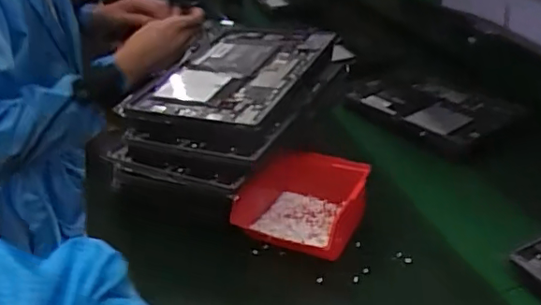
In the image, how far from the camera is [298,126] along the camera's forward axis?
2.237 feet

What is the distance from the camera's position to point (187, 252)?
0.665 meters

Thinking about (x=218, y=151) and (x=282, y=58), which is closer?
(x=218, y=151)

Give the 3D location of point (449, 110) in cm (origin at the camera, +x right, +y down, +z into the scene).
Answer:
(28.3, -6.6, 88.6)

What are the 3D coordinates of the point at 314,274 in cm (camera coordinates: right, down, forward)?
(4.7, 12.9, 59.3)

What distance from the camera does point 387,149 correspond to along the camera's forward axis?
2.839ft

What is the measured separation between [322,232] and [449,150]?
284 millimetres

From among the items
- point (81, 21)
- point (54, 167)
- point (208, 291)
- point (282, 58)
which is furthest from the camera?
point (81, 21)

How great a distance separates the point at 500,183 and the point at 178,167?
18.98 inches

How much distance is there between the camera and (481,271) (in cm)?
57.3

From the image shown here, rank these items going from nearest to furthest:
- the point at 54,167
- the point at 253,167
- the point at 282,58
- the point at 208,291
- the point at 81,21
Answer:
the point at 253,167 < the point at 208,291 < the point at 282,58 < the point at 54,167 < the point at 81,21

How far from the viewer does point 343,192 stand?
0.675 metres

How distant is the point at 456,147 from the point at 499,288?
0.959 ft

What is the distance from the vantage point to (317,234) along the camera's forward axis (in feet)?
2.100

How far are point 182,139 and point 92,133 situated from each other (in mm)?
260

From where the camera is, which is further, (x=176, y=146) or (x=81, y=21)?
(x=81, y=21)

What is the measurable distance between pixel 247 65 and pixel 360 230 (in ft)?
0.813

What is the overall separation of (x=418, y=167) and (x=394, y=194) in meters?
0.206

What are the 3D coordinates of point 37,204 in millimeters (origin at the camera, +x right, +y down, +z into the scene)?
(-383, 85, 922)

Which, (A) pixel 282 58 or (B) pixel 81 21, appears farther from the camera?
(B) pixel 81 21

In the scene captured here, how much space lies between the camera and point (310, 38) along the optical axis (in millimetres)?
752

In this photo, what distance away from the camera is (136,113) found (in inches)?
24.32

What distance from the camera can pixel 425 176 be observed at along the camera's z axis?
0.861 m
